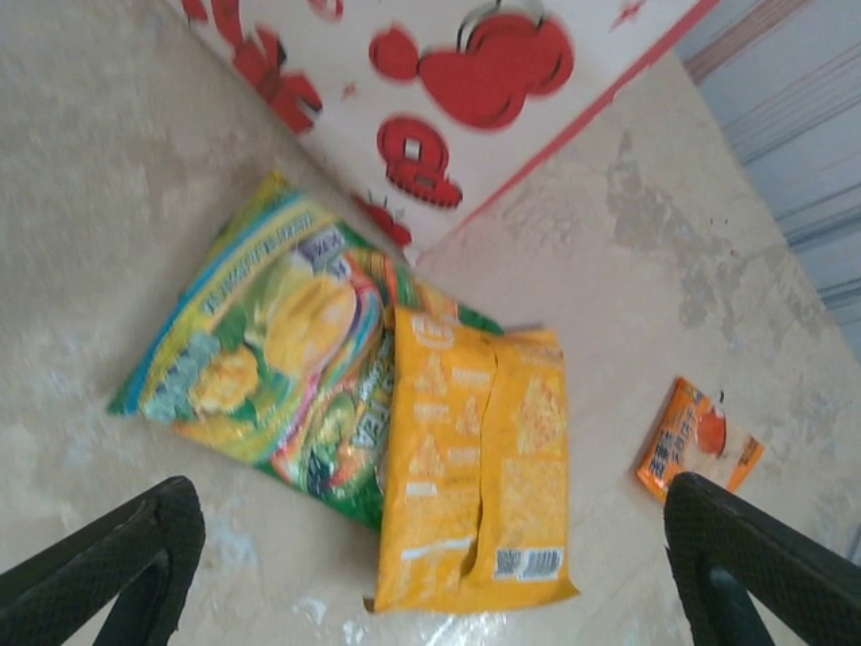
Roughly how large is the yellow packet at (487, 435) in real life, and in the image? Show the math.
Real span ≈ 13.5 cm
Edges: (474, 612), (495, 338)
Span in pixels = sqrt((495 - 474)^2 + (612 - 338)^2) = 275 px
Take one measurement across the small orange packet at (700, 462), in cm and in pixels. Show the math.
Real span ≈ 7.0 cm
Edges: (658, 427), (734, 490)
Span in pixels = sqrt((734 - 658)^2 + (490 - 427)^2) = 99 px
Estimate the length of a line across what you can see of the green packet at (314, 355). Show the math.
Real span ≈ 11.7 cm
Edges: (246, 462), (380, 252)
Span in pixels = sqrt((380 - 246)^2 + (462 - 252)^2) = 249 px
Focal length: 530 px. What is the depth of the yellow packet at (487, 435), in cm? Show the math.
Distance = focal length * real span / span in pixels = 530 * 13.5 / 275 = 26.0 cm
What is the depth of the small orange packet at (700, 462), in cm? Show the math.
Distance = focal length * real span / span in pixels = 530 * 7.0 / 99 = 37.5 cm
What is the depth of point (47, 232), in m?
0.221
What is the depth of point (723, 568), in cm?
7.8
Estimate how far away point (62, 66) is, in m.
0.242
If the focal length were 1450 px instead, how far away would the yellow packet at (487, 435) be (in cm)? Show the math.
Distance = focal length * real span / span in pixels = 1450 * 13.5 / 275 = 71.2 cm
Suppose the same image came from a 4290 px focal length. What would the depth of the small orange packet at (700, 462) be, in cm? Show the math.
Distance = focal length * real span / span in pixels = 4290 * 7.0 / 99 = 303.3 cm
